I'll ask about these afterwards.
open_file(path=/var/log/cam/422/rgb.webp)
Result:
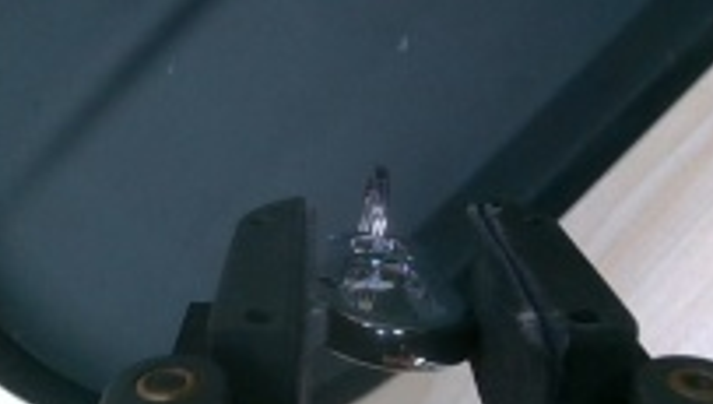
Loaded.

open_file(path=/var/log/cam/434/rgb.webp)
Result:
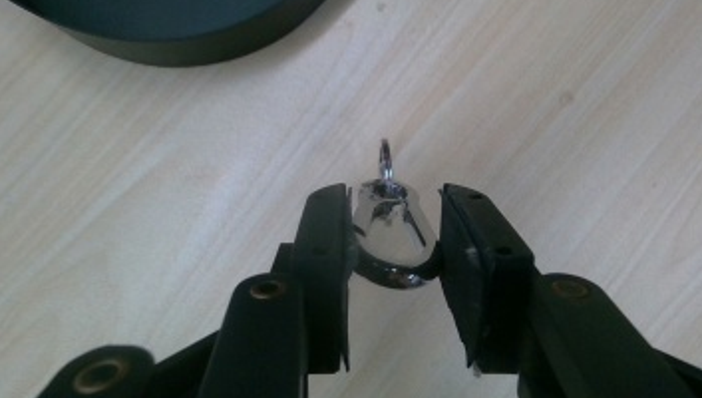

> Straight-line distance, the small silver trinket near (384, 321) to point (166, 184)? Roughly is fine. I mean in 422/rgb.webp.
Looks like 12 cm.
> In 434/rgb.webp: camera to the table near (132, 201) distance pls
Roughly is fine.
It's about 17 cm away.
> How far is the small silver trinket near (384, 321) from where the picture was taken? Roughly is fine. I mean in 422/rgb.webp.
10 cm from the camera.
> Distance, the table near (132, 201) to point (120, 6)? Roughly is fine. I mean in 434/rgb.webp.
About 8 cm, straight-line.
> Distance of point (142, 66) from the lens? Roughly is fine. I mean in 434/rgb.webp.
It's roughly 17 cm from the lens.
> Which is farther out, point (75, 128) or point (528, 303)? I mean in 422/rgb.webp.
Point (75, 128) lies farther out.
